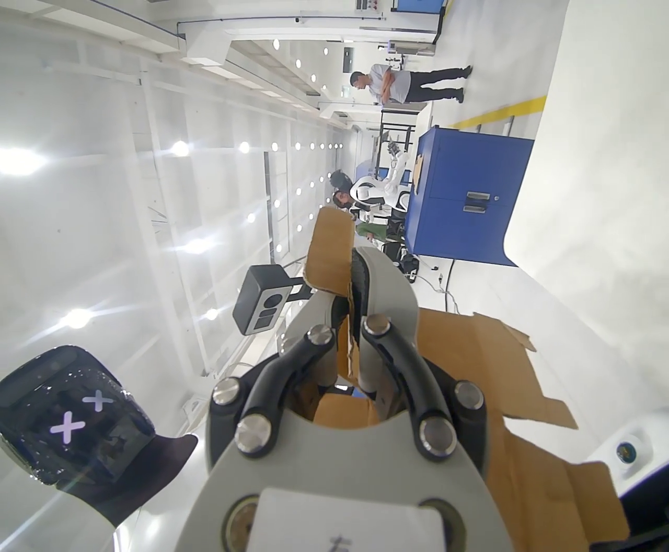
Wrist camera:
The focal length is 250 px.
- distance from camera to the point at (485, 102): 249 centimetres.
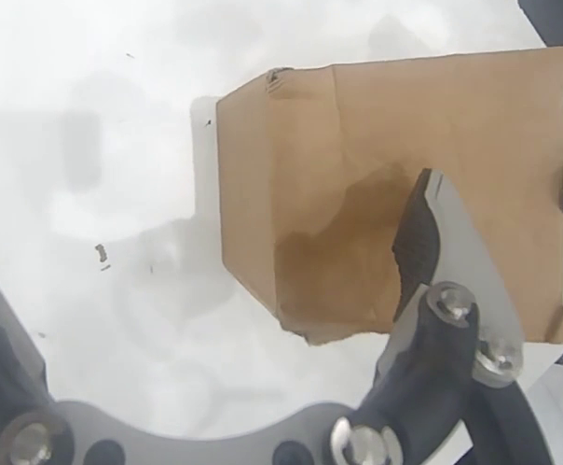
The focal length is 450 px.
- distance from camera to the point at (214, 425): 23 centimetres.
